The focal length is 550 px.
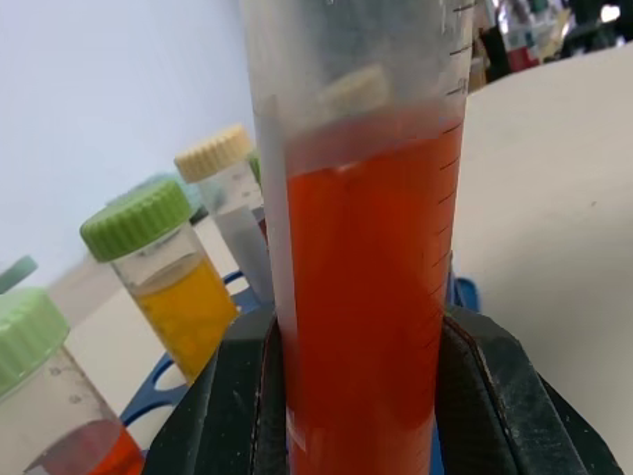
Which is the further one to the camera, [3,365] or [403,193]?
[3,365]

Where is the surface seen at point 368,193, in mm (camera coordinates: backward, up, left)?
(-66, 5, -6)

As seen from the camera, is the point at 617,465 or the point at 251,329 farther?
the point at 251,329

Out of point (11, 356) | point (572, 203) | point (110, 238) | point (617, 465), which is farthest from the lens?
point (572, 203)

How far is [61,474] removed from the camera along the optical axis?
0.110m

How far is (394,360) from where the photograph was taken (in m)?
0.076

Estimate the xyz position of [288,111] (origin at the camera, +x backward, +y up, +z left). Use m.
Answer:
(-0.066, 0.015, 0.003)

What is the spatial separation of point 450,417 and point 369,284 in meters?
0.027

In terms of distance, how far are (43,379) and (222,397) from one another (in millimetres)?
60

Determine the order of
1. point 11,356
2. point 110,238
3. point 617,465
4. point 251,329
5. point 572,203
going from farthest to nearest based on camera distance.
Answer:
point 572,203 > point 110,238 > point 11,356 > point 251,329 > point 617,465

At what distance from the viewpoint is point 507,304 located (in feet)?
0.777

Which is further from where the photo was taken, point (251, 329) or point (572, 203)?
point (572, 203)

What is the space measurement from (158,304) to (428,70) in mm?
136

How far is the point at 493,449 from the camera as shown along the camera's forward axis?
0.062 meters

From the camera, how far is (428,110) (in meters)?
0.065

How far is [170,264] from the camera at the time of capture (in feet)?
0.565

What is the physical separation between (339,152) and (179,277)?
0.397 feet

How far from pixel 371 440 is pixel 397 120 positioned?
0.048 m

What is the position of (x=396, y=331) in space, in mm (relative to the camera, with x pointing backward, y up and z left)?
(-73, -13, -11)

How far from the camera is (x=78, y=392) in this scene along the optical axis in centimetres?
11.5

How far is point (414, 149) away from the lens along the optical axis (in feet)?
0.216

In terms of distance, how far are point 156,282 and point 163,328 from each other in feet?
0.057

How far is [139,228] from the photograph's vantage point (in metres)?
0.166
